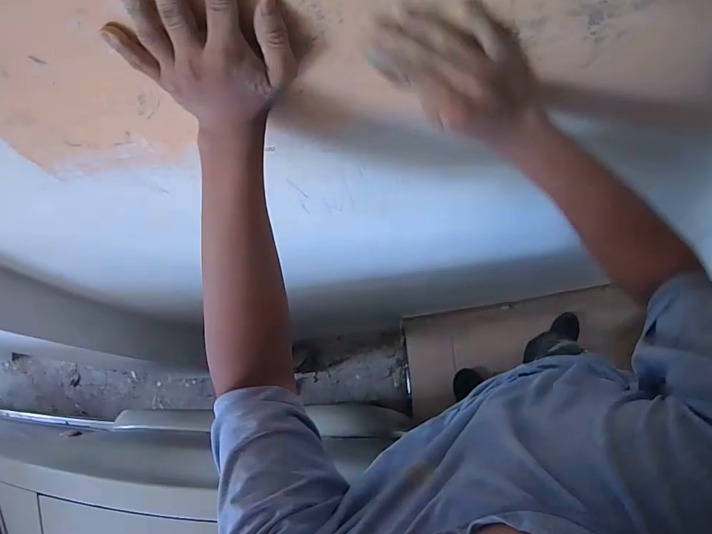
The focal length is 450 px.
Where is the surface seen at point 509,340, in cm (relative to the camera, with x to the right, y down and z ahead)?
(55.0, 26.4, 151.3)

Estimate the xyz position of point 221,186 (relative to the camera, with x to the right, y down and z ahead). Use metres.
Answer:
(-0.106, -0.063, 0.334)

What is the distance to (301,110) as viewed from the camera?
377 mm

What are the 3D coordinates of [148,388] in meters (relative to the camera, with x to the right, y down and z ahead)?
(-1.033, 0.625, 2.006)

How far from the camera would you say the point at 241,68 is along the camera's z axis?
270 millimetres

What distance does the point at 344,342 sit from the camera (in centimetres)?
183.0

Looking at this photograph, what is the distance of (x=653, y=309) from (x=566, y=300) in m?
1.329

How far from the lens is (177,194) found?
47.6cm

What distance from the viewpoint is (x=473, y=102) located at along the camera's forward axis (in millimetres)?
315

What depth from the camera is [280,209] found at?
550 millimetres

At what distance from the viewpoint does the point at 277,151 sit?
0.436m

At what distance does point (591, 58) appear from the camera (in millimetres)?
322

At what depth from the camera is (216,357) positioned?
1.229ft
